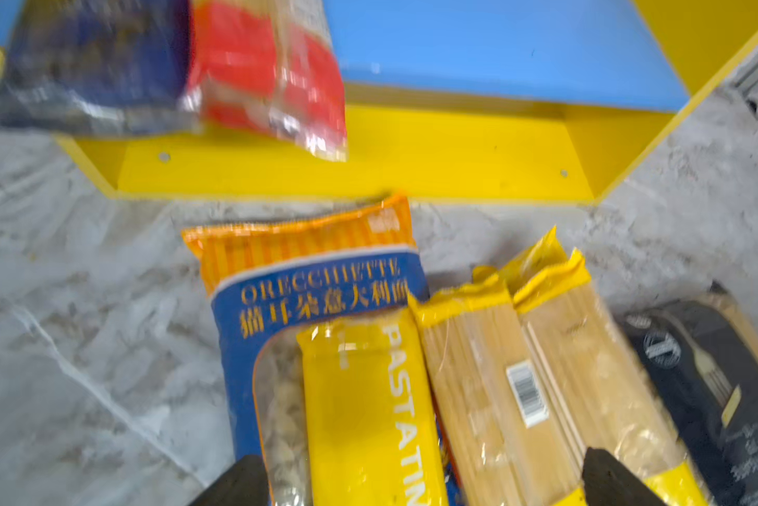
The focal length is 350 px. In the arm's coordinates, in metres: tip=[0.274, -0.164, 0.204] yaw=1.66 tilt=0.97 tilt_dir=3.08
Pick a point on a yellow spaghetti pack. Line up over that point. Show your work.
Yellow spaghetti pack: pixel (608, 416)
Where the gripper would land: (372, 477)
Error right in the picture ≈ 0.163 m
Error up in the picture ≈ 0.036 m
Picture right, in the arm's axes = (cos(yaw), sin(yaw)) = (cos(1.66), sin(1.66)) = (-0.089, 0.996)
Picture up, in the arm's axes = (-sin(yaw), cos(yaw)) = (-0.996, -0.089)
Move = error right × picture right + error up × picture up = 0.163 × (-0.089, 0.996) + 0.036 × (-0.996, -0.089) = (-0.050, 0.159) m
Target = tip + move = (0.274, -0.164) + (-0.050, 0.159) = (0.224, -0.005) m
Length of the move = √((-0.050)² + 0.159²) = 0.167 m
Lined up to begin with (within 0.02 m)? 0.167 ≥ 0.02, so no
